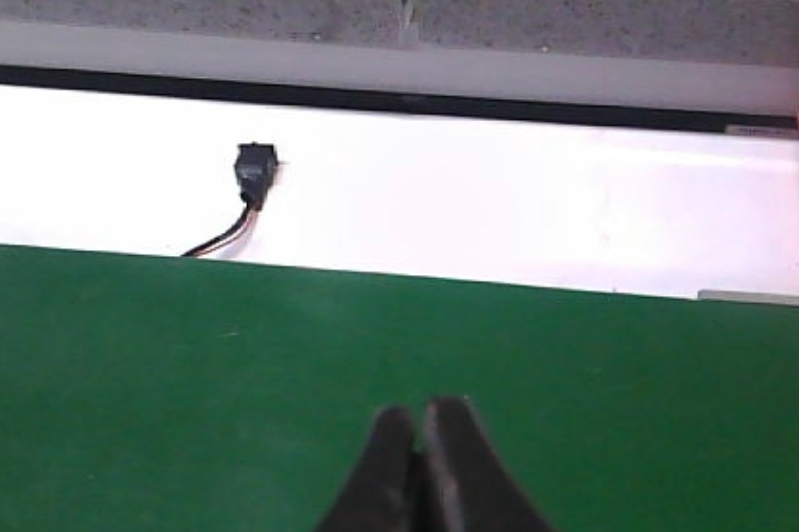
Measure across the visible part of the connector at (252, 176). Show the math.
True size ≈ 3.4 cm
Edge pixels: (246, 203), (261, 144)
Size in pixels = √((261 − 246)² + (203 − 144)²) = 61 px
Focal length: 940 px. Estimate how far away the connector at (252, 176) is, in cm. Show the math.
Distance from the camera = focal length × true size ÷ size in pixels = 940 × 3.4 ÷ 61 = 52.4 cm
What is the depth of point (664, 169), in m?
0.506
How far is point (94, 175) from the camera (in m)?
0.533
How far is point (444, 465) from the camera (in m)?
0.095
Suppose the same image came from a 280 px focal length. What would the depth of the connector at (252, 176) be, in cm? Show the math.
Distance from the camera = focal length × true size ÷ size in pixels = 280 × 3.4 ÷ 61 = 15.6 cm
